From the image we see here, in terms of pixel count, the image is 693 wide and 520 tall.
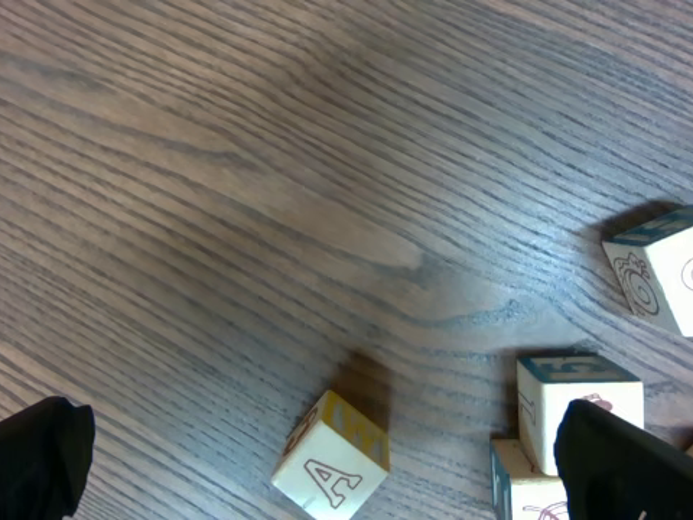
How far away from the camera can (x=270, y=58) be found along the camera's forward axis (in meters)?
0.18

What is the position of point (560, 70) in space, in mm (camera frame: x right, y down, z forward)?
(76, -68, 174)

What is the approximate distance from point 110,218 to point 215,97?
6.8 cm

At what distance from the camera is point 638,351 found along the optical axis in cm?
18.0

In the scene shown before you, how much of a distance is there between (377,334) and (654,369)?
0.10m

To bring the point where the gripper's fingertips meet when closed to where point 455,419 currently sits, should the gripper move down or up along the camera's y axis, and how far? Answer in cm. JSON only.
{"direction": "down", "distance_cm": 2.9}

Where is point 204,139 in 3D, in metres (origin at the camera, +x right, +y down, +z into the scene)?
(-0.058, -0.049, 0.185)

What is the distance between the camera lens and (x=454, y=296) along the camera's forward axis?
7.22 inches

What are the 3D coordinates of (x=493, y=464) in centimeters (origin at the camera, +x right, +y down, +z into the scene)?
(5.5, 7.8, 18.3)

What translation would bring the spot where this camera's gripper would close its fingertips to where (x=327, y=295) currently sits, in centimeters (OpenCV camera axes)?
(0.1, -2.0, 9.2)

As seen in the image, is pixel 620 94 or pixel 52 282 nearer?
pixel 620 94

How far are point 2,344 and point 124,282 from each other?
69mm

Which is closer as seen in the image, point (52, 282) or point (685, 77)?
point (685, 77)

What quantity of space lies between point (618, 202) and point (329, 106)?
0.365 ft

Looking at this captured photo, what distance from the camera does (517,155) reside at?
0.18 m

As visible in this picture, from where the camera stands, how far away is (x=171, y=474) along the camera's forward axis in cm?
19.8

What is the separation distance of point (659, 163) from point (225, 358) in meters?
0.18

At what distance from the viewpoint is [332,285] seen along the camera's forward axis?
0.612ft

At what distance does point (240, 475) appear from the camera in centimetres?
19.5

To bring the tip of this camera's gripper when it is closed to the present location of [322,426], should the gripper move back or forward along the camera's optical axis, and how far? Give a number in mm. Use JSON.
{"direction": "forward", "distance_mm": 65}

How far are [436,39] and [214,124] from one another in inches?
3.58

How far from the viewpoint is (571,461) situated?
9.4 cm

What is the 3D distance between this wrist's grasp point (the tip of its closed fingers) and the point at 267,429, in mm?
108

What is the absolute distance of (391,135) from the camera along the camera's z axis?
180 millimetres
